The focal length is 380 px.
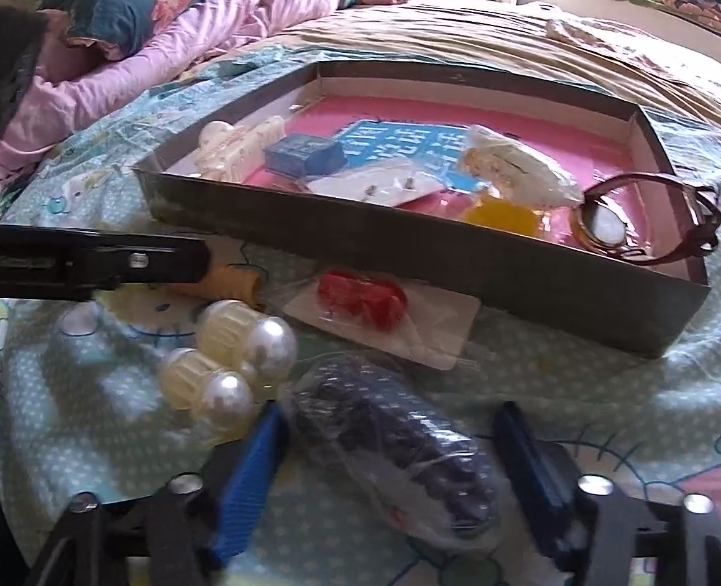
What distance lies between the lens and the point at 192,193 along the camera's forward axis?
18.1 cm

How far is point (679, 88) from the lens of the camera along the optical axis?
389 millimetres

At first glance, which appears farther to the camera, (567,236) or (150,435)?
(567,236)

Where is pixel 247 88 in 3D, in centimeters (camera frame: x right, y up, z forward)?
(-15.3, 27.1, 44.0)

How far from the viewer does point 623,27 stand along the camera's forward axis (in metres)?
0.925

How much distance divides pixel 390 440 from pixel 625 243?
5.78 inches

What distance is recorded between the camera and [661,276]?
96mm

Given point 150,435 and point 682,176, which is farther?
point 682,176

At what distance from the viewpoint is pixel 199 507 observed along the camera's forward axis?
0.068 meters

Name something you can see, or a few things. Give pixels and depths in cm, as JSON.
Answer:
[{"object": "red trinket", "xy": [370, 302], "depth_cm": 13.1}]

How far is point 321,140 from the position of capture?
0.208 m

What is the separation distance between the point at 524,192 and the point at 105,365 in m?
0.194

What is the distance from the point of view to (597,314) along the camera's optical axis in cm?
12.0

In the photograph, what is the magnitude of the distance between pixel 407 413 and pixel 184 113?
47.5cm

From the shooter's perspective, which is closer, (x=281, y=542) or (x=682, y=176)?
(x=281, y=542)

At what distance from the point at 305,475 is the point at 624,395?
4.46 inches

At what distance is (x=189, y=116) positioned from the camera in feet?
1.302

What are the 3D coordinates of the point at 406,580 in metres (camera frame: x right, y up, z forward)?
(0.011, -0.076, 0.080)
